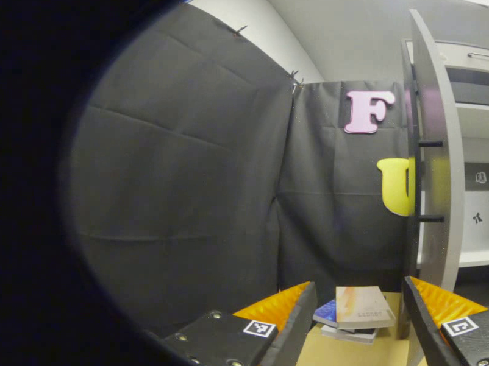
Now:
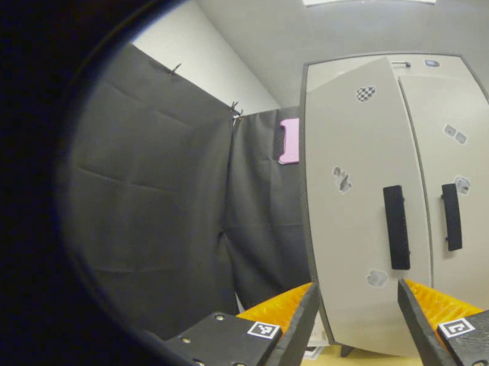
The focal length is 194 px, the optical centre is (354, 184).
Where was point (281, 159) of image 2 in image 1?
[348, 128]
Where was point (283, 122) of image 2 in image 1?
[350, 93]
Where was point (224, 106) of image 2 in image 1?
[285, 73]
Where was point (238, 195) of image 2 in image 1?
[298, 160]
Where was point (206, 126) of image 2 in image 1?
[268, 89]
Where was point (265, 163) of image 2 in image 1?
[330, 130]
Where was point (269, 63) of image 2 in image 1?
[322, 39]
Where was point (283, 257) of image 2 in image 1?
[340, 228]
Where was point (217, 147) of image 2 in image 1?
[277, 110]
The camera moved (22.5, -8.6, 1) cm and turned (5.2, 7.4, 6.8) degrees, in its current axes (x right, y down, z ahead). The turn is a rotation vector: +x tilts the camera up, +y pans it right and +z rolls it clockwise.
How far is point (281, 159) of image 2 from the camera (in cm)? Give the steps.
Match in image 1: (348, 128)
Lens distortion: too large to triangulate
Depth ≈ 113.3 cm
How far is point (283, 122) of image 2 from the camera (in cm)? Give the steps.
Match in image 1: (350, 93)
Lens distortion: too large to triangulate
Depth ≈ 121.8 cm
